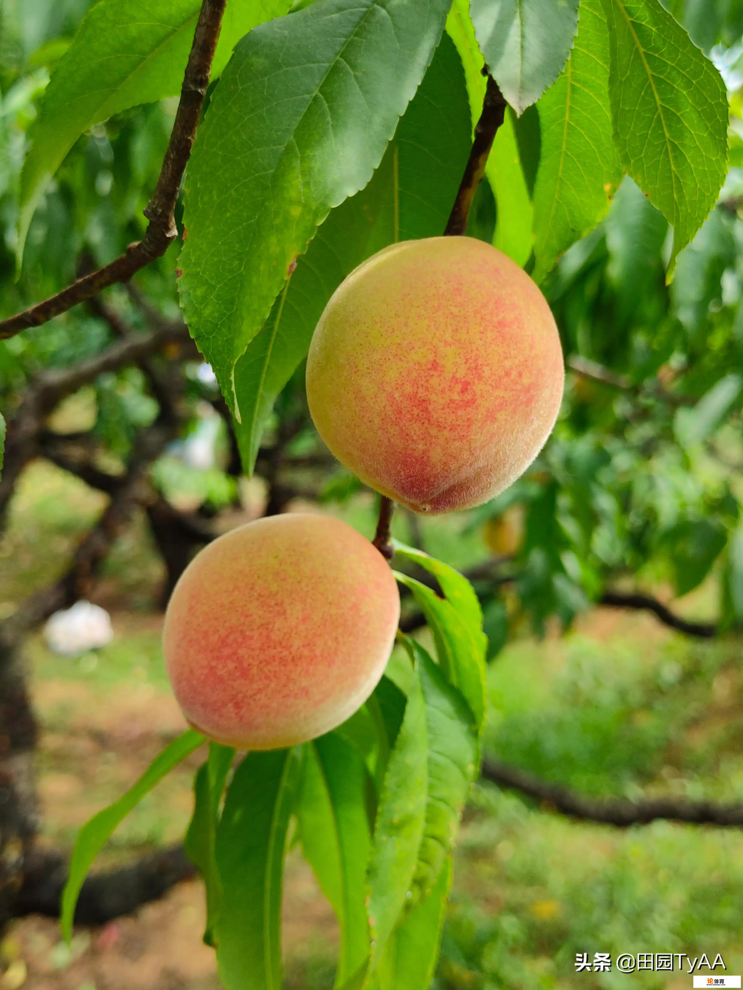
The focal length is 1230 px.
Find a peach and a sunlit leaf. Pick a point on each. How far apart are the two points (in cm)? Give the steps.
Peach: at (436, 373), depth ≈ 29.1 cm
Sunlit leaf: at (114, 818), depth ≈ 39.0 cm
Difference across the image ≈ 16.3 cm
Depth difference = 39.0 − 29.1 = 9.9 cm
Distance = √(difference across the image² + depth difference²) = √(16.3² + 9.9²) = 19.1 cm
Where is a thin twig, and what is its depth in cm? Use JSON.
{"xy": [478, 156], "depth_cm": 31.2}
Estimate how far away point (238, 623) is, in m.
0.339
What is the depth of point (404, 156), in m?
0.342
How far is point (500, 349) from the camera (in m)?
0.298
